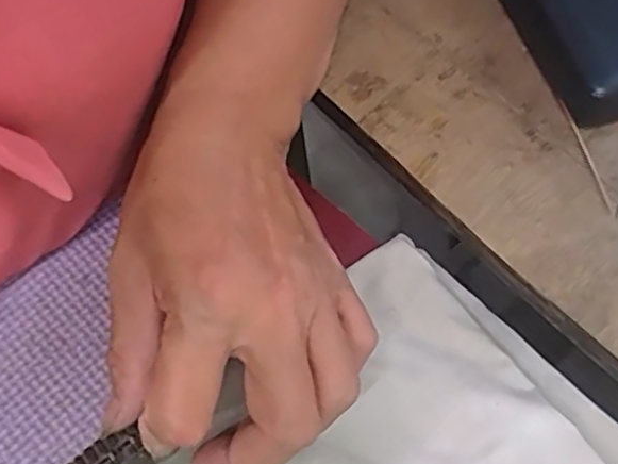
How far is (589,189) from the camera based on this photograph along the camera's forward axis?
10.19 inches

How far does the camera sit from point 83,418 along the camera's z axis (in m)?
0.27

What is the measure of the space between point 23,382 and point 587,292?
8.41 inches

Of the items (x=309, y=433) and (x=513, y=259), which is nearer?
(x=309, y=433)

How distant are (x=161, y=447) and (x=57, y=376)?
0.192 feet

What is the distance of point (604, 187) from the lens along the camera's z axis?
258mm

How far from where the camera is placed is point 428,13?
0.30 m

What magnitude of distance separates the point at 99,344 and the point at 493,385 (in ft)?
0.50

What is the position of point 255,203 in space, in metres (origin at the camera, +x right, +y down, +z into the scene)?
(-0.017, -0.010, 0.236)

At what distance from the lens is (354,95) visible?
290 millimetres

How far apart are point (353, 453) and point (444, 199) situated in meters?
0.10

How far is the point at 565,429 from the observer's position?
0.24 meters

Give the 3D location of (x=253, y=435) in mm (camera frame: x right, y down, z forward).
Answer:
(-16, 64, 219)

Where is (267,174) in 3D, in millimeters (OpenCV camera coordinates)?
(-14, -21, 250)

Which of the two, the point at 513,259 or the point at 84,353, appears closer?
the point at 513,259

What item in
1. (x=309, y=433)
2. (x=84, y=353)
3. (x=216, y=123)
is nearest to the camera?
(x=309, y=433)

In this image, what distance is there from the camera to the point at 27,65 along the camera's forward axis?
0.646 ft

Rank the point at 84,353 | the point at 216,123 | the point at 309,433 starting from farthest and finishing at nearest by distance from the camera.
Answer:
the point at 84,353 → the point at 216,123 → the point at 309,433

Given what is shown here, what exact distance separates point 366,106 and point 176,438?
0.15 m

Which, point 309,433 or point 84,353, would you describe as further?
point 84,353

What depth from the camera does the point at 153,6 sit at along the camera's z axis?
225mm

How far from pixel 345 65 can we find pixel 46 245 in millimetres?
140

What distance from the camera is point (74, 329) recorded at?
28.1cm
